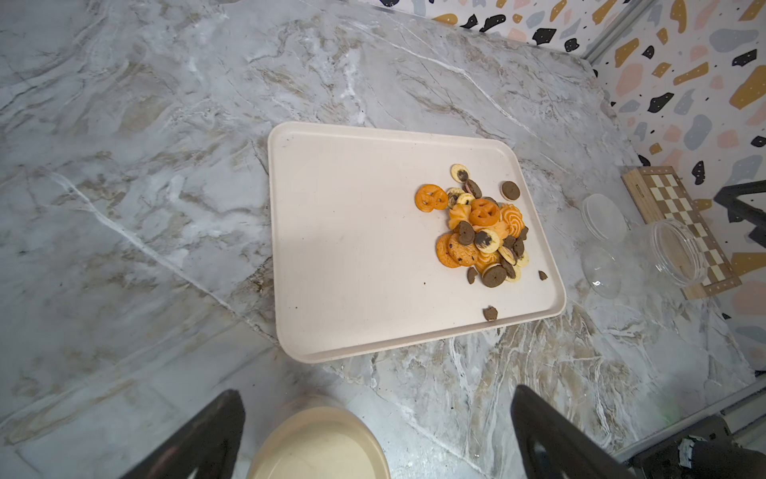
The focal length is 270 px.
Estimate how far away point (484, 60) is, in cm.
52.7
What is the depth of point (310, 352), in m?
0.263
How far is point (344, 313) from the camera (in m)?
0.284
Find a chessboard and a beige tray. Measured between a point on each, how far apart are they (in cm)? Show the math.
Chessboard: at (652, 183), depth ~ 50.7 cm
Beige tray: at (368, 293), depth ~ 29.9 cm
Difference across the image ~ 55.5 cm
Depth difference = 50.7 - 29.9 = 20.8 cm
Distance = sqrt(difference across the image**2 + depth difference**2) = sqrt(55.5**2 + 20.8**2) = 59.3 cm
